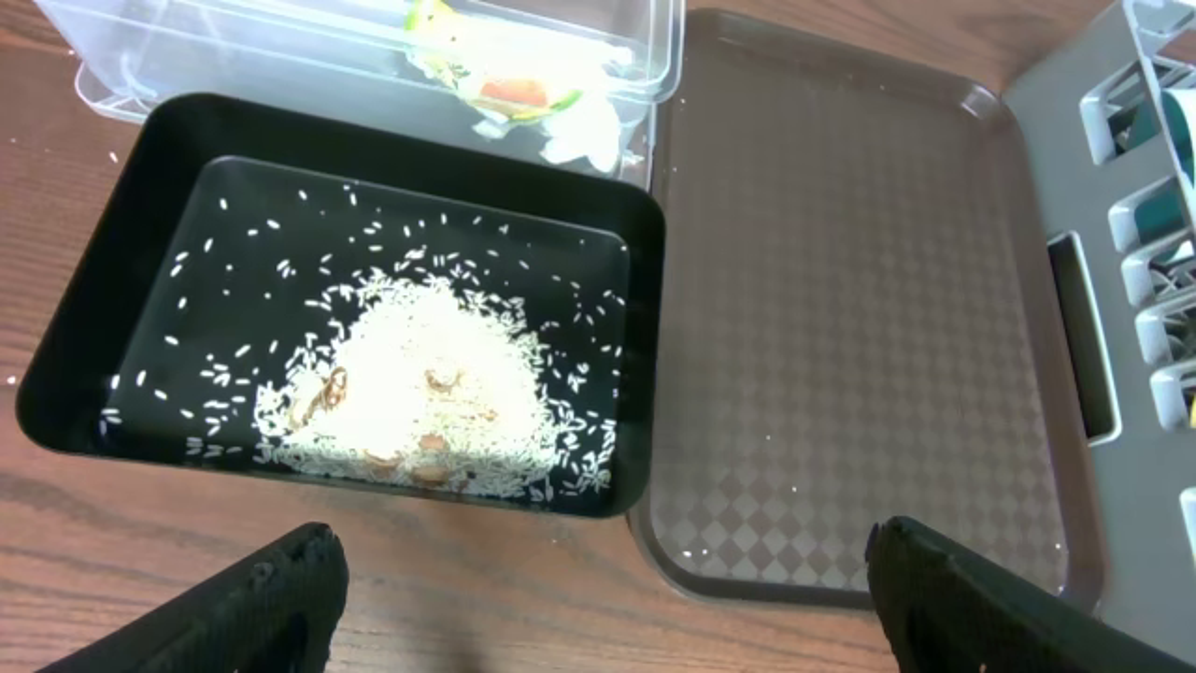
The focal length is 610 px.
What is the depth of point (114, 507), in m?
0.274
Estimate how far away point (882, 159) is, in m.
0.450
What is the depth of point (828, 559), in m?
0.337
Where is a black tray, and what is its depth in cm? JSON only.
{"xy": [227, 159], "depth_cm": 34.0}
